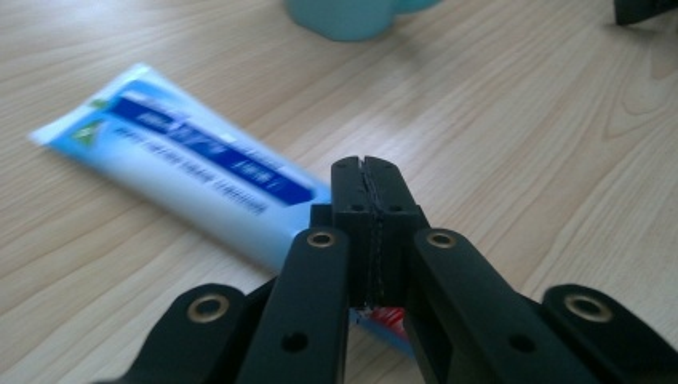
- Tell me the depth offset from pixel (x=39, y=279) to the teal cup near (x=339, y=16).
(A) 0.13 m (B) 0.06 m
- (B) 0.06 m
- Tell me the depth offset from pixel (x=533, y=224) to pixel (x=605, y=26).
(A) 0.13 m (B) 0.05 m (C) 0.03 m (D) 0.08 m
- (D) 0.08 m
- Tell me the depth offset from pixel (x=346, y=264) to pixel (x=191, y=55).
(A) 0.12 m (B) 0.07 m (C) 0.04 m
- (A) 0.12 m
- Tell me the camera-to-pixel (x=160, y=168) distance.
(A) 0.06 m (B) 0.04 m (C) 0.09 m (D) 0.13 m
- (D) 0.13 m
